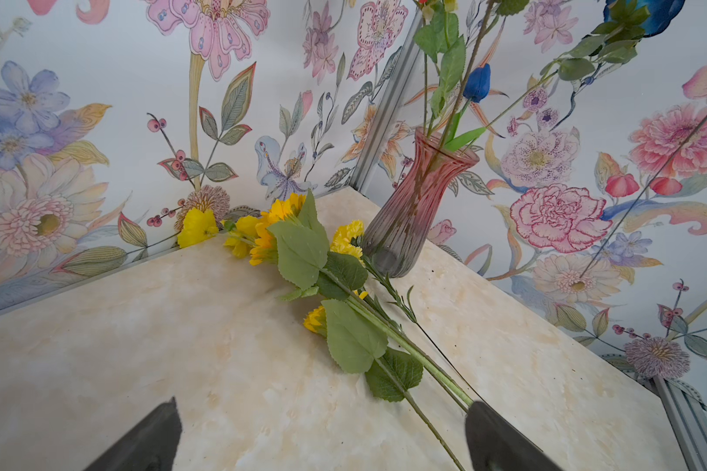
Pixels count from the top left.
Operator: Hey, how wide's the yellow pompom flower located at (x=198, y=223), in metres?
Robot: It's about 0.049 m across.
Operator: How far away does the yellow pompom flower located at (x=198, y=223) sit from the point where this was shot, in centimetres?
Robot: The depth is 41.9 cm.
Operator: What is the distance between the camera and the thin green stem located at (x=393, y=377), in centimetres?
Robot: The thin green stem located at (x=393, y=377) sits about 33.2 cm away.
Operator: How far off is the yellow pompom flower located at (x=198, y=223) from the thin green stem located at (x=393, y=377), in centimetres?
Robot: Estimated: 32.2 cm.
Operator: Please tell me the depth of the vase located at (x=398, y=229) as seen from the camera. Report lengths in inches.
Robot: The camera is 18.6 in from the vase located at (x=398, y=229).
